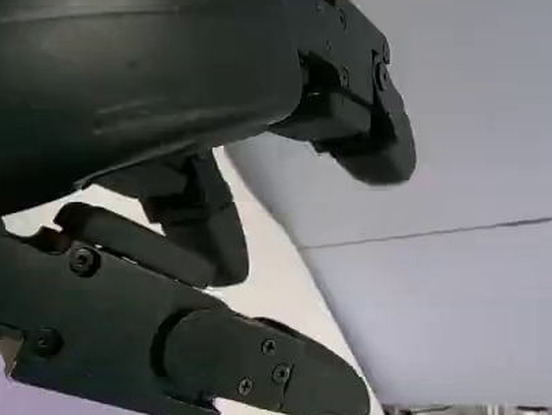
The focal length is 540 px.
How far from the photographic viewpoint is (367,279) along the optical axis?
66.6cm

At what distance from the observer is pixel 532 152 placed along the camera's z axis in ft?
1.584

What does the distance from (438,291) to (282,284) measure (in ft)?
0.662

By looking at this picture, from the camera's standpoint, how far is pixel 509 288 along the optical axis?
0.609 metres

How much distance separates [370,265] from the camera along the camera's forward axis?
0.646 metres

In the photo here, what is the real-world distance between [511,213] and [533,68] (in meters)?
0.161

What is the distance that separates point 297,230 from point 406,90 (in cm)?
22.4

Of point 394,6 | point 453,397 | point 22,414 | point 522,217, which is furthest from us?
point 453,397

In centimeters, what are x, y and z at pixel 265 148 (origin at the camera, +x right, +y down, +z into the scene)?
(-1.0, -6.0, 55.6)

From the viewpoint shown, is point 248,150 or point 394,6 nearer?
point 394,6

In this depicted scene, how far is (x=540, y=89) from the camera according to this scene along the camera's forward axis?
0.442 meters

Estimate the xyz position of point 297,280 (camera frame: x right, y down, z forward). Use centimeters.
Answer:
(2.6, 8.6, 62.7)

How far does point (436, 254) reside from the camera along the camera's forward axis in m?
0.606

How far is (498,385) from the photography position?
29.34 inches

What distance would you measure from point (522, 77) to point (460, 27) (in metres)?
0.070

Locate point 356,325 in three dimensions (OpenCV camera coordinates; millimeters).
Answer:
(112, 166, 737)

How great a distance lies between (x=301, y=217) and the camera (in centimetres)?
61.7

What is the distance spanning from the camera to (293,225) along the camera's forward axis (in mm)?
629

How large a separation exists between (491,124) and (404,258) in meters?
0.205

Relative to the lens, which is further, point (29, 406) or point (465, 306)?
point (465, 306)

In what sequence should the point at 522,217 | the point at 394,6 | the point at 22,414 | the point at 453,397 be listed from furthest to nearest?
the point at 453,397, the point at 522,217, the point at 394,6, the point at 22,414

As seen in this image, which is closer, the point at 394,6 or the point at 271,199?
the point at 394,6

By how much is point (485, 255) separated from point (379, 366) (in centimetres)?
28.7
